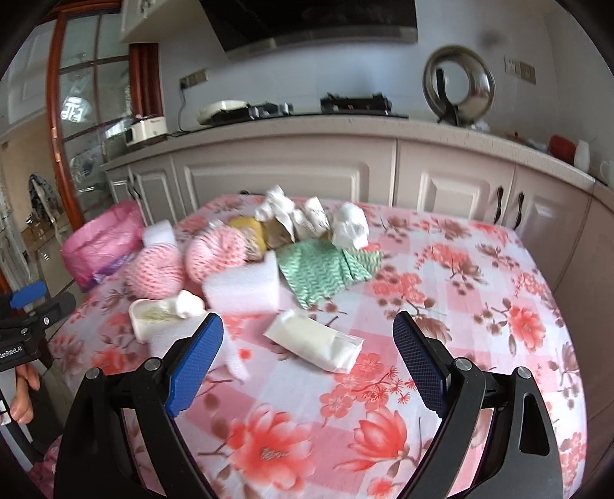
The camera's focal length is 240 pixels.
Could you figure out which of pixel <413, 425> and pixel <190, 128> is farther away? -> Pixel <190, 128>
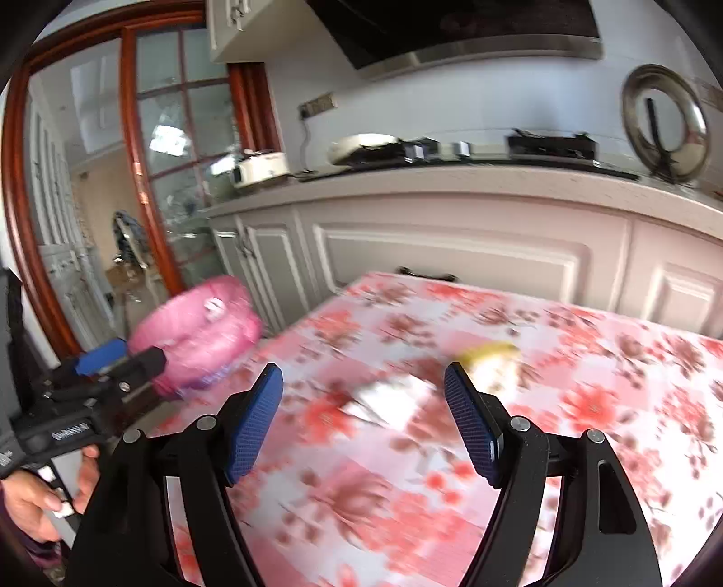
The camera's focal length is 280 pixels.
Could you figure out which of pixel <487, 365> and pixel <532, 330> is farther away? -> Pixel <532, 330>
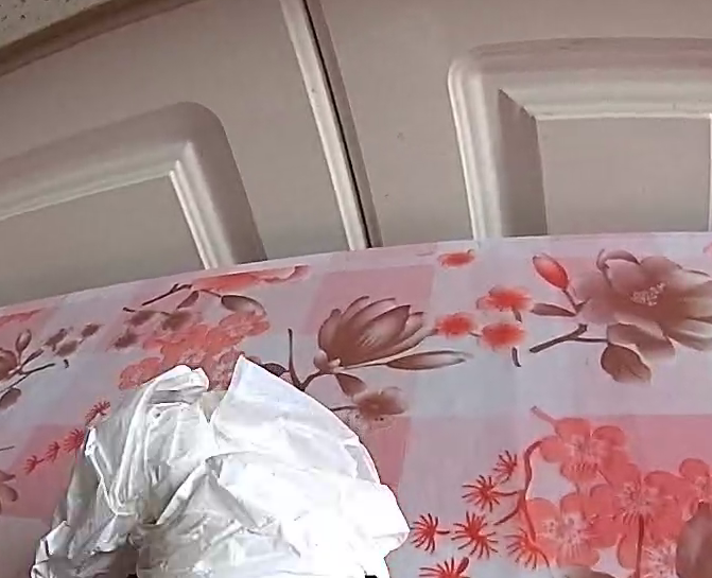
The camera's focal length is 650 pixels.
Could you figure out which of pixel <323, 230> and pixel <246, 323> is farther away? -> Pixel <323, 230>
